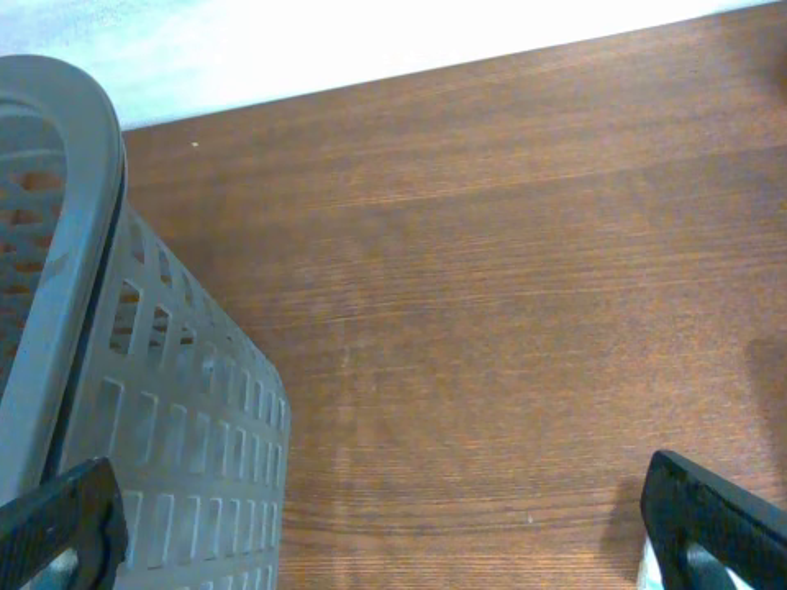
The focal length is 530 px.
how much further forward from the gripper tips to the grey basket seen at 53,353
I need it in inches. A rough figure will do.
Answer: 2 inches
The grey basket seen at 53,353 sideways from the fingers: how far (inches)? A rough figure will do.
Answer: left: 3 inches
